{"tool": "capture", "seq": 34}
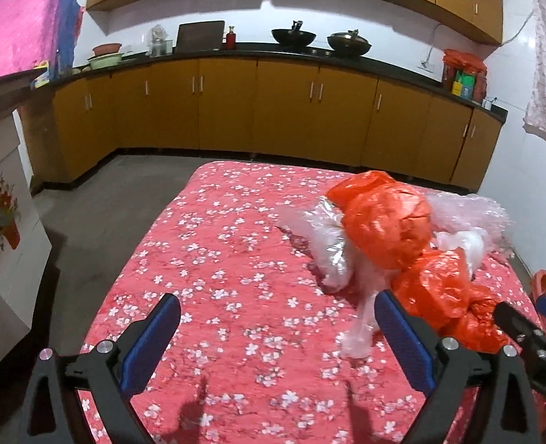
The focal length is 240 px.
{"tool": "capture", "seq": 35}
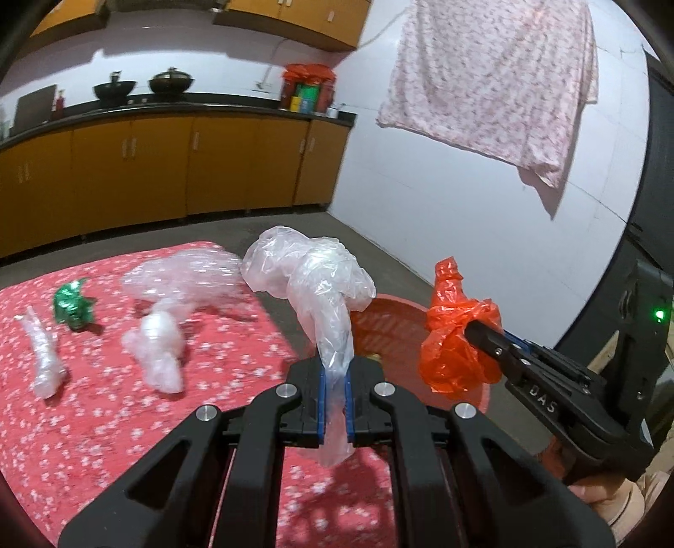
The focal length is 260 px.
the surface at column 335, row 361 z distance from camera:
10 cm
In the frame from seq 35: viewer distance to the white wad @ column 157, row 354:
20 cm
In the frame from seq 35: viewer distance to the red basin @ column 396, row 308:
42 cm
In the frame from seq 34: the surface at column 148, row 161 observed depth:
158 cm
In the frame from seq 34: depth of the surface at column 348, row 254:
22 cm
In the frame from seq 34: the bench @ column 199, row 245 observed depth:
26 cm
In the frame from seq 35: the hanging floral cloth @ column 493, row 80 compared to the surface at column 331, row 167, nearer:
the hanging floral cloth @ column 493, row 80
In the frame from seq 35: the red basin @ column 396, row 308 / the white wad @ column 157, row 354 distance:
35 cm
